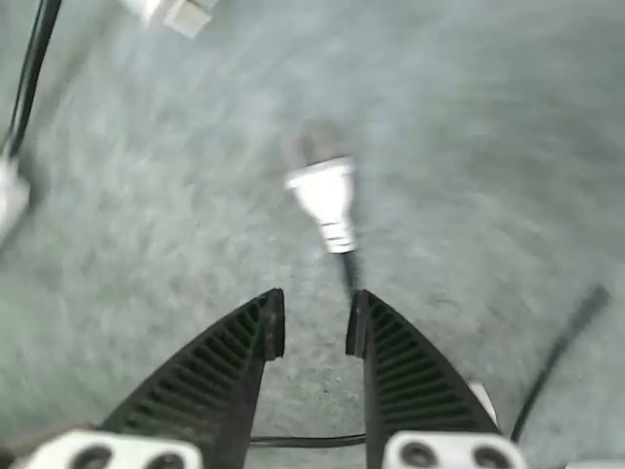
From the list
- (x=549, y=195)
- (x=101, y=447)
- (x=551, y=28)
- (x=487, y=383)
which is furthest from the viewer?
(x=487, y=383)

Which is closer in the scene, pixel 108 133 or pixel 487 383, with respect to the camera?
pixel 108 133

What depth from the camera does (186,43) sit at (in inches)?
6.60

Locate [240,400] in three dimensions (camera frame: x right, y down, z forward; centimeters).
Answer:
(-1.7, 3.4, 9.1)

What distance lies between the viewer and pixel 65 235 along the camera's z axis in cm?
19.6

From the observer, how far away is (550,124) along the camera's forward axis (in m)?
0.180

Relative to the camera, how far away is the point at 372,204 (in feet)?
0.629

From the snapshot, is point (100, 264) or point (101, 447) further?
point (100, 264)

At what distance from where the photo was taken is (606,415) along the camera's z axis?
239mm

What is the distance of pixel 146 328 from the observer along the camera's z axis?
0.216 meters

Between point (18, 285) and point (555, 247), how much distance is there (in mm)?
248

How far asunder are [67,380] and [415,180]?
20.2 cm

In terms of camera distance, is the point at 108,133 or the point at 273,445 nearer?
the point at 108,133

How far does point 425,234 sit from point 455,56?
74mm

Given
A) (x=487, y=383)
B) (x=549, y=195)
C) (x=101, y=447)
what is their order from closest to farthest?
1. (x=101, y=447)
2. (x=549, y=195)
3. (x=487, y=383)

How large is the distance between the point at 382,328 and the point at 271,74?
11.0 centimetres

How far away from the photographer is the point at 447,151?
183 millimetres

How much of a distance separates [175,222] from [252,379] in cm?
11.1

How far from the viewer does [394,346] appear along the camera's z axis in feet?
0.352

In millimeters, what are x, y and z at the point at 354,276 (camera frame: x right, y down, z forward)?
(15, 19, 205)

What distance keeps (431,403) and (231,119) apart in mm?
133

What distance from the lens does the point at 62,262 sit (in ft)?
0.660

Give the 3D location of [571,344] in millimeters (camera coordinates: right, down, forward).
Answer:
(124, 54, 220)
